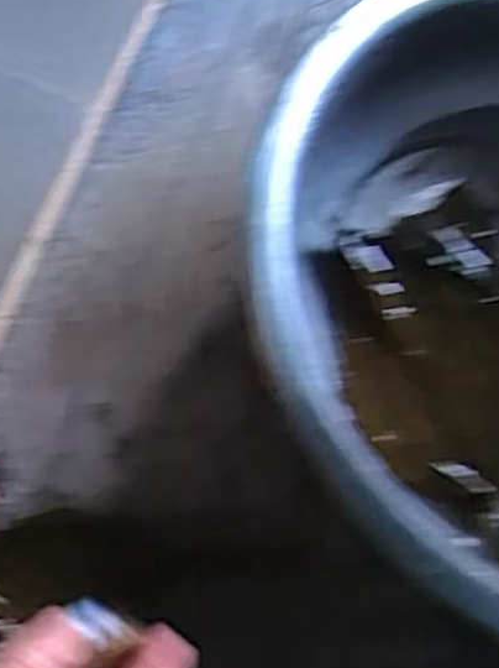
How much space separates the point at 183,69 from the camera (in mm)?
565

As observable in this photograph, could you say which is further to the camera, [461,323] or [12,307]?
[461,323]

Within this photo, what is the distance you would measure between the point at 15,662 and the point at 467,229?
0.382 m

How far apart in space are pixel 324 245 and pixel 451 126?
0.133m

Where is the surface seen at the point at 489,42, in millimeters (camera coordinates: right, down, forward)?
(153, -185, 536)

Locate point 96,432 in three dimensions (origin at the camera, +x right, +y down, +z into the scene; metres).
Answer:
(-0.090, 0.056, 0.507)

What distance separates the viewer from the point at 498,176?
1.944ft

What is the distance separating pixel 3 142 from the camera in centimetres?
128.8

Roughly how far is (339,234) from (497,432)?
0.155 metres

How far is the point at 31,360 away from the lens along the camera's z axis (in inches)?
19.84

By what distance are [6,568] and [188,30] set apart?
364mm

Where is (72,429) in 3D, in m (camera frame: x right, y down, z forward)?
(-0.103, 0.054, 0.502)

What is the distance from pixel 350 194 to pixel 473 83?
109 millimetres

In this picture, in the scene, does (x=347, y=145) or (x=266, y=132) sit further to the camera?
(x=347, y=145)

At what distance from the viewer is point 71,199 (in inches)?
20.86

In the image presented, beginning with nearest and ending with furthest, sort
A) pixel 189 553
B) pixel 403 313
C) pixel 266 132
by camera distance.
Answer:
pixel 266 132 → pixel 189 553 → pixel 403 313

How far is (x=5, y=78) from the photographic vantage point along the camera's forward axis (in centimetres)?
130.9

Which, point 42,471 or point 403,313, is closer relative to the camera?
point 42,471

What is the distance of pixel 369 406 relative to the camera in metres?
0.542

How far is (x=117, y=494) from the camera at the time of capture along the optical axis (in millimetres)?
500

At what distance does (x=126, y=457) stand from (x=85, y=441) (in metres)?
0.026

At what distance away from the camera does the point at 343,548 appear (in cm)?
51.3

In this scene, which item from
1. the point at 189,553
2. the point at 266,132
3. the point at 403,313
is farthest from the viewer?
the point at 403,313
